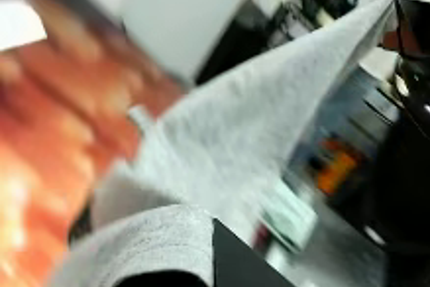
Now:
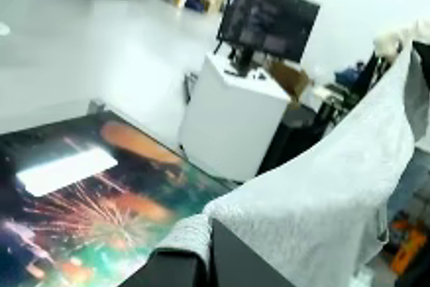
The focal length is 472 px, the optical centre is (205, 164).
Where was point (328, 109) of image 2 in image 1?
[283, 13]
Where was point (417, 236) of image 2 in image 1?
[347, 159]
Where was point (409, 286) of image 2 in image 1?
[335, 204]
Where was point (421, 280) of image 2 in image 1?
[348, 200]
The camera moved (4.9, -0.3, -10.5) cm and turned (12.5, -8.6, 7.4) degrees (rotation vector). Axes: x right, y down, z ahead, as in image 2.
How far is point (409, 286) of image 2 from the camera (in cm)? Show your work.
Same point in image 1: (335, 204)
Lens distortion: small
Without the rotation = (335, 204) rotated by (-12.5, 8.6, -7.4) degrees = (434, 293)
Parallax in x = 434 - 409 = 25 px
Pixels from centre = 434 - 205 = 229 px
Depth = (focal length · move right - pixels from centre · move ahead) / parallax = (472 · 4.9 - 229 · (-10.5)) / 25 = (2312.8 - (-2404.5)) / 25 = 4717.3 / 25 = 188.7 cm
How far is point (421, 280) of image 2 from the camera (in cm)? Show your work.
Same point in image 1: (348, 200)
Lens distortion: small
Without the rotation = (348, 200) rotated by (-12.5, 8.6, -7.4) degrees = (448, 287)
Parallax in x = 448 - 421 = 27 px
Pixels from centre = 448 - 205 = 243 px
Depth = (focal length · move right - pixels from centre · move ahead) / parallax = (472 · 4.9 - 243 · (-10.5)) / 27 = (2312.8 - (-2551.5)) / 27 = 4864.3 / 27 = 180.2 cm
